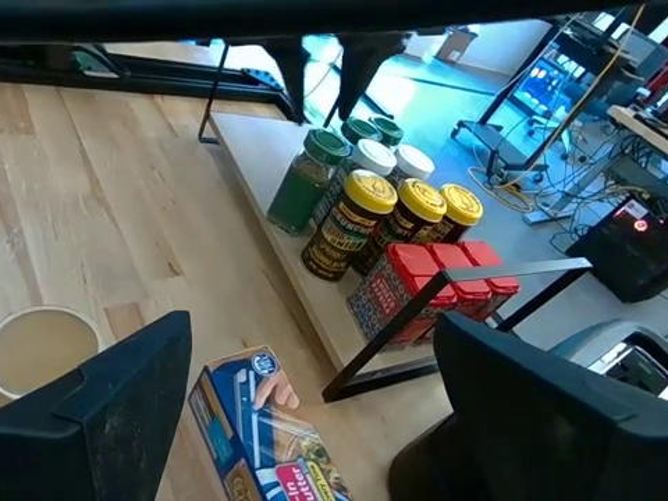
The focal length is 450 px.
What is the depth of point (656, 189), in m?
2.655
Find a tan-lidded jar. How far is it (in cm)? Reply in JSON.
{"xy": [39, 343], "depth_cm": 24.1}
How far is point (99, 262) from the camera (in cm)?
42.6
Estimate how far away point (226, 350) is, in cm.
41.1
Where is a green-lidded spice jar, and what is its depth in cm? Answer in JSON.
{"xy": [324, 152], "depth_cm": 45.7}
